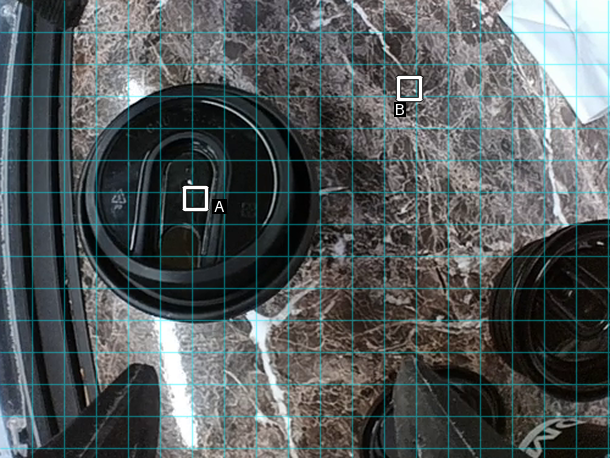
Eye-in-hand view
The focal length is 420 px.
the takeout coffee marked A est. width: 84 millimetres
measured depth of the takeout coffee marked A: 136 millimetres
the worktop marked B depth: 275 millimetres
